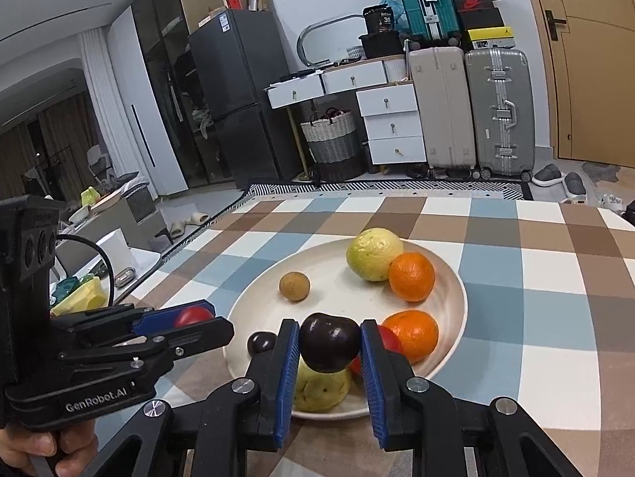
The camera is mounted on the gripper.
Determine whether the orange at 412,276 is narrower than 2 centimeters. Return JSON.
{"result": false}

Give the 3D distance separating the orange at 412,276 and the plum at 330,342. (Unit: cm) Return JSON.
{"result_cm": 12.9}

